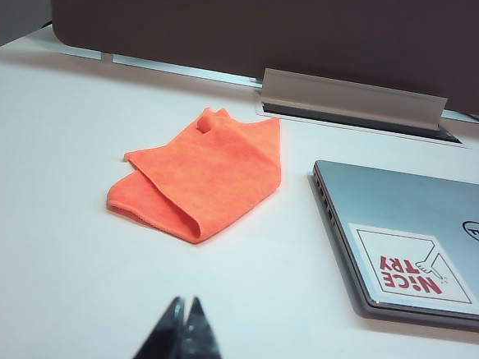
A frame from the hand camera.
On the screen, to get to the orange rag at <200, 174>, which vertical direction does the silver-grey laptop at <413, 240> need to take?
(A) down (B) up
(B) up
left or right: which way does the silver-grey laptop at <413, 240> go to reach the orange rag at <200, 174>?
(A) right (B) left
(B) left
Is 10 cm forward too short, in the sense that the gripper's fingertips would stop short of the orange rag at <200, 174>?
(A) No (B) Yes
(B) Yes
